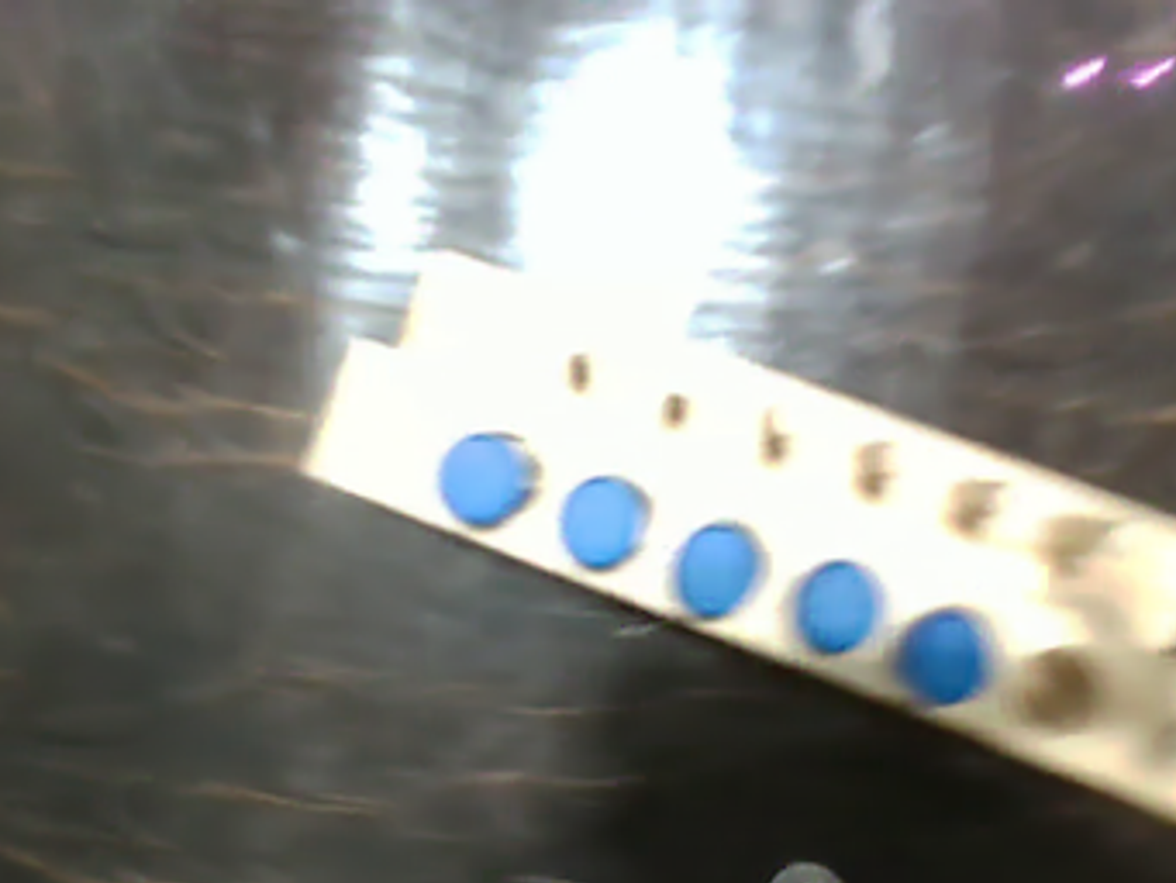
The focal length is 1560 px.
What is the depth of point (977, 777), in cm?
46.4
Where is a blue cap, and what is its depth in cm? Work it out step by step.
Location: (715, 570)
Edge pixels: (684, 600), (747, 536)
Span in pixels = √((747 - 684)² + (600 - 536)²) = 90 px
True span ≈ 2.0 cm
Distance = focal length · true span / span in pixels = 1560 · 2.0 / 90 = 34.7 cm
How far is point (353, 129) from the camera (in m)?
0.442
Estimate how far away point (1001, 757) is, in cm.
46.2
